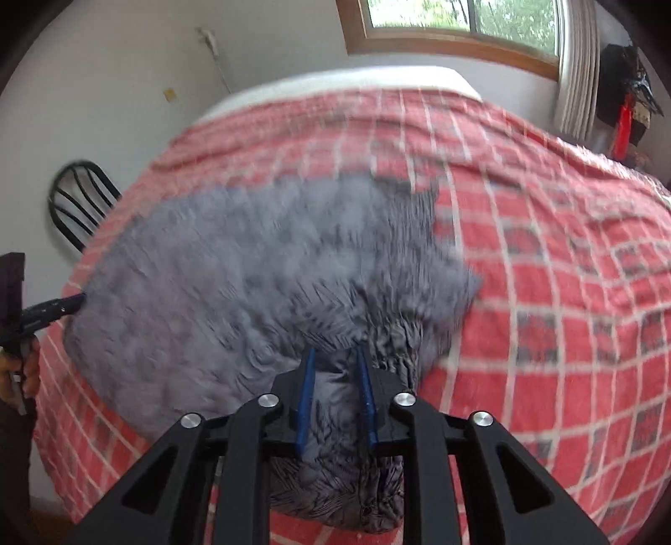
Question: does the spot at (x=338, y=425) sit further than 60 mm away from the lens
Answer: yep

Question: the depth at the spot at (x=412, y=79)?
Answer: 550 mm

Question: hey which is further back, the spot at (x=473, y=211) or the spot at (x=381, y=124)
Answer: the spot at (x=381, y=124)

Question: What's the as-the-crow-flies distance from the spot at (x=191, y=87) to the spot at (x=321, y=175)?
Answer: 1713 mm

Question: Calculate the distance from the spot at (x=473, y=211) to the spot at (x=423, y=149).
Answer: 134 mm

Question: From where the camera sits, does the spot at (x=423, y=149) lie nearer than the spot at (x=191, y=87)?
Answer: yep

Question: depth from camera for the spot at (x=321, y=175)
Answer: 310 mm

